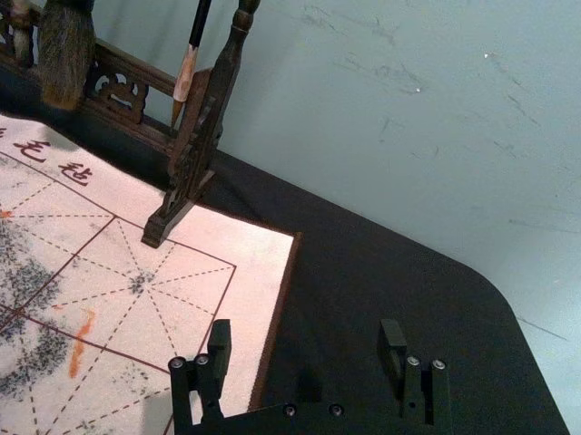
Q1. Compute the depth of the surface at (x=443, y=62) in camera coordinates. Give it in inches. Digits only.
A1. 13.0

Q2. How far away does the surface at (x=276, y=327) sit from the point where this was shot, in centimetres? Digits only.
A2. 25.5

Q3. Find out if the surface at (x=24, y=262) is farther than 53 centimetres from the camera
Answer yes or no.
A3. No

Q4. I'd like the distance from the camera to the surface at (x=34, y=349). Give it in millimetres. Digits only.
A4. 186

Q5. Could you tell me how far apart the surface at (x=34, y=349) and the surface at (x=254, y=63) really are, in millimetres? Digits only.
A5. 298

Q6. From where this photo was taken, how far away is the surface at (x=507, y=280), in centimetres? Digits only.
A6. 44.5

